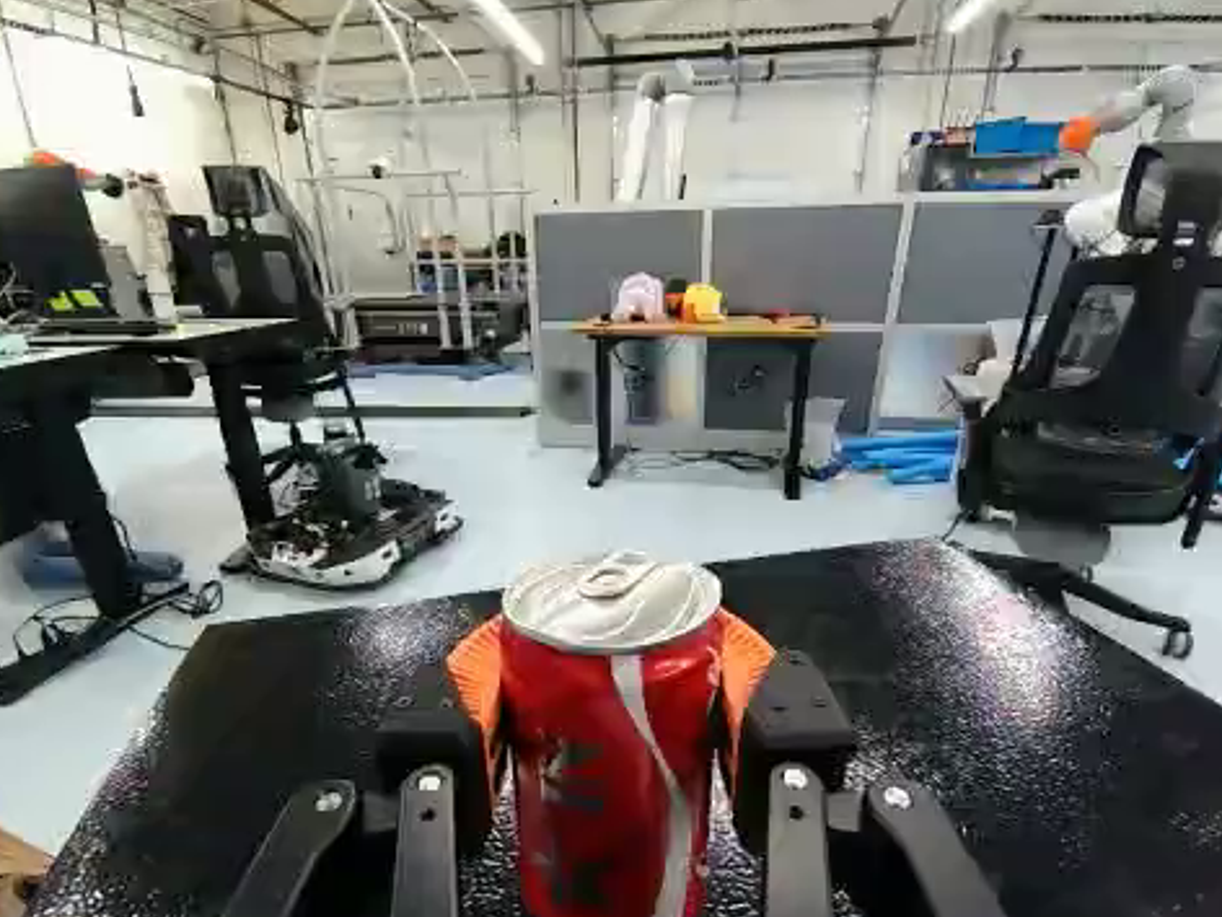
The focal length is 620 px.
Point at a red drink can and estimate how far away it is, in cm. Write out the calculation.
Pixel: (609, 791)
Edge pixels: (513, 757), (710, 757)
Size in the image = 710 - 513 = 197 px
Actual size: about 4.9 cm
Distance = focal length * actual size / size in the image = 620 * 4.9 / 197 = 15.4 cm
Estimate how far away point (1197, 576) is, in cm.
205.1
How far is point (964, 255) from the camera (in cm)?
274.3
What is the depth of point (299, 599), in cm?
194.6
